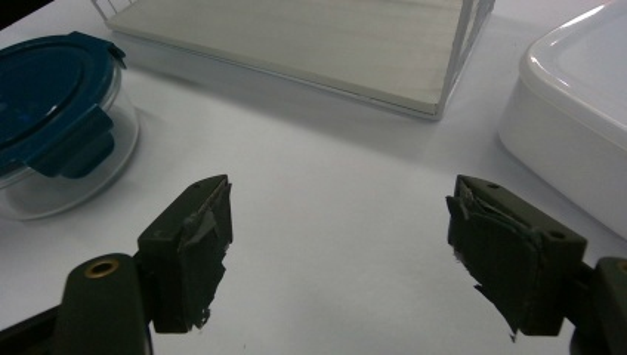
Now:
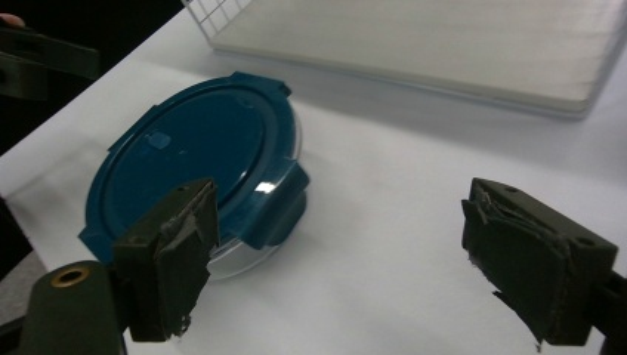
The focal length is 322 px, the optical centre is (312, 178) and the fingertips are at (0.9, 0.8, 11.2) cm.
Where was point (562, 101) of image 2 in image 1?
[421, 104]
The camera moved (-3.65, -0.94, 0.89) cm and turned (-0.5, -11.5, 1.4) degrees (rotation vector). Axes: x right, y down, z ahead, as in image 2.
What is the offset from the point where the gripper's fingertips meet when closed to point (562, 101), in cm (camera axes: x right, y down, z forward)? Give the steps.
Same point in image 1: (421, 104)
Lens distortion: small
Without the rotation = (421, 104) rotated by (0.5, 11.5, -1.4) degrees = (498, 90)
Shift in x = 498 - 562 = -64 px
Pixels from centre = 498 - 312 = 186 px
Depth = (focal length · move right - pixels from centre · move ahead) / shift = (322 · (-3.65) - 186 · 0.89) / (-64) = (-1175.3 - 165.54) / (-64) = -1340.84 / (-64) = 21.0 cm
Right of the camera ≈ 16.5 cm
Down from the camera ≈ -5.1 cm
Offset = (right, down, depth) - fingertips = (16.5, -5.1, 21.0) - (0.9, 0.8, 11.2) = (15.6, -5.9, 9.8) cm
Between the fingers? no
